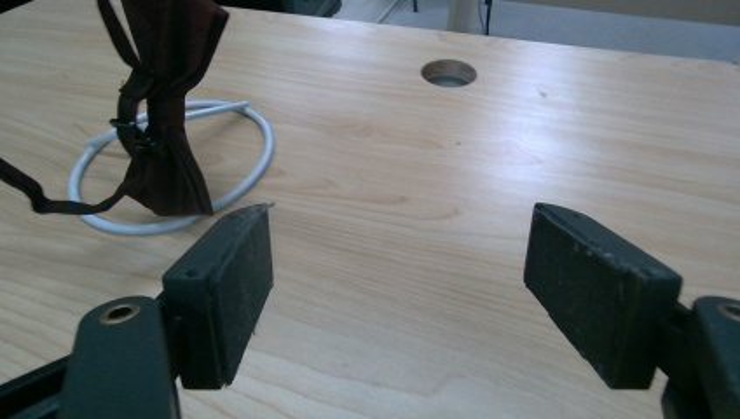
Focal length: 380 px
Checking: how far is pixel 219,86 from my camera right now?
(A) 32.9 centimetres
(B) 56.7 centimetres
A
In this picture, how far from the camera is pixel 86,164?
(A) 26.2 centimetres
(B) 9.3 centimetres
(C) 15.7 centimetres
A
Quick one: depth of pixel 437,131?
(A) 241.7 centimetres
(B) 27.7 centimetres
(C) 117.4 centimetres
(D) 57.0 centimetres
B
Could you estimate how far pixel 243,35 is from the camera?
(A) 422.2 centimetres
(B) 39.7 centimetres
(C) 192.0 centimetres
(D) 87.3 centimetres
B
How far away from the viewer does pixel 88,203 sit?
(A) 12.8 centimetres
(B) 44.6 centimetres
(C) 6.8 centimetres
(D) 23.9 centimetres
D
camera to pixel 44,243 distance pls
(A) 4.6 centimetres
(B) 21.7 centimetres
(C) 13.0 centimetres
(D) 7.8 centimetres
B
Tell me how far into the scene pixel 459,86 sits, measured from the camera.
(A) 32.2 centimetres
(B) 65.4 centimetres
A
